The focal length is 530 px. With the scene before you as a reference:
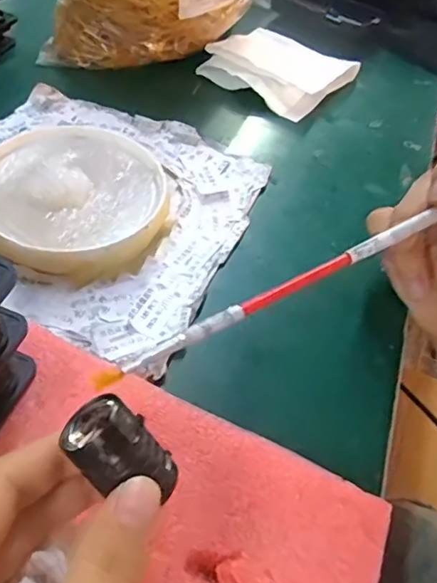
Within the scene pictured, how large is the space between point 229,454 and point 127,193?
17.4cm

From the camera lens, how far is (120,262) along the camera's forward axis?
0.297m

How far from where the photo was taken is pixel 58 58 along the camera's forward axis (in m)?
0.434

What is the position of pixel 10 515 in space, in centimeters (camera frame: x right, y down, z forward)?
(-6.0, 6.4, 14.9)

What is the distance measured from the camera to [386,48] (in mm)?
524

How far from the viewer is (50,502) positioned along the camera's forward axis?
0.168m

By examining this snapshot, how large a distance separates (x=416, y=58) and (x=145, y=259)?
38.2 centimetres

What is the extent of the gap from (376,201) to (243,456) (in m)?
0.216

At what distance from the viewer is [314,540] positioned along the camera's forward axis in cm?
22.1

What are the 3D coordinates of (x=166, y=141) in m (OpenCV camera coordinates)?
(-0.040, -0.112, 0.386)

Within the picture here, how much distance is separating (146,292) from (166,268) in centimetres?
2.3

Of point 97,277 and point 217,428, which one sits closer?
point 217,428

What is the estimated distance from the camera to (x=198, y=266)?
313mm

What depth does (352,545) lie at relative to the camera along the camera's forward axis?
0.732ft

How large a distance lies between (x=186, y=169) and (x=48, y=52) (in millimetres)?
187

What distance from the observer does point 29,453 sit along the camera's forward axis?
0.161 m

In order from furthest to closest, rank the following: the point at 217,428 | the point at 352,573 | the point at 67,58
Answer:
the point at 67,58 > the point at 217,428 > the point at 352,573

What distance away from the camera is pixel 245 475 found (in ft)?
0.764

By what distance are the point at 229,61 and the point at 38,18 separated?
238 millimetres

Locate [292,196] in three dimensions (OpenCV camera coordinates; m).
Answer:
(0.050, -0.066, 0.371)

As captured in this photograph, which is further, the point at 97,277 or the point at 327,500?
the point at 97,277

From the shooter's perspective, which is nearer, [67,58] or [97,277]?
[97,277]

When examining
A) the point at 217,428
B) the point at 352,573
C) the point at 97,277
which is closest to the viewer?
the point at 352,573
